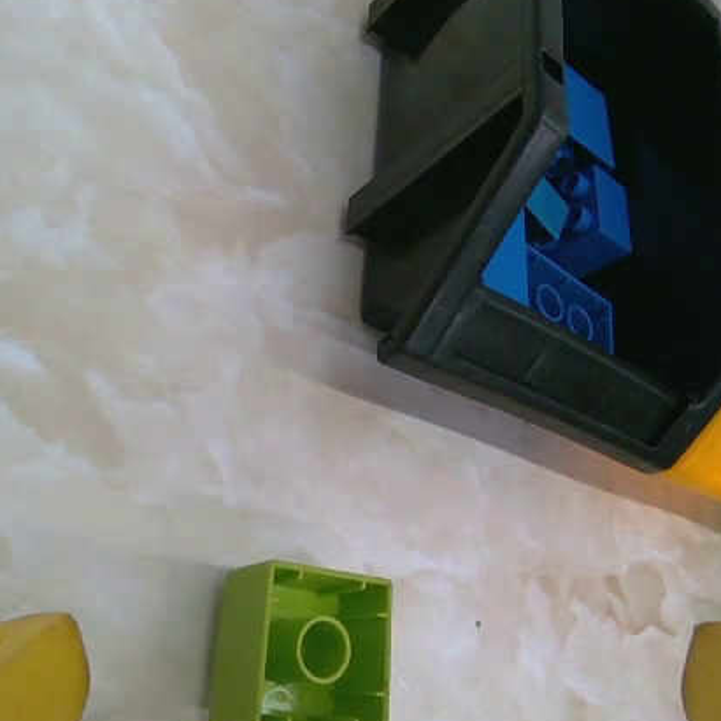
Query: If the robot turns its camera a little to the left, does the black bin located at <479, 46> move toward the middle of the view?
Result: no
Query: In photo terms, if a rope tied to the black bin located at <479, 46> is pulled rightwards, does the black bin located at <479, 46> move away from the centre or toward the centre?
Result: away from the centre
